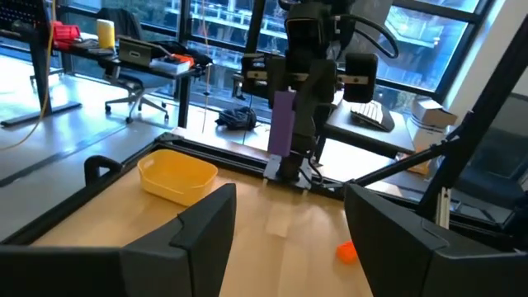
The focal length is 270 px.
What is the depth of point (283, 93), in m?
0.393
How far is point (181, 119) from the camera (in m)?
2.478
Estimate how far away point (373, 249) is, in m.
0.082
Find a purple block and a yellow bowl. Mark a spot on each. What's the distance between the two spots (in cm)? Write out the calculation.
Purple block: pixel (283, 114), depth ≈ 39.5 cm
Yellow bowl: pixel (178, 176), depth ≈ 63.0 cm
Gap across the image ≈ 26.0 cm
Depth gap = 63.0 − 39.5 = 23.5 cm
Straight-line distance = √(gap across the image² + depth gap²) = √(26.0² + 23.5²) = 35.0 cm
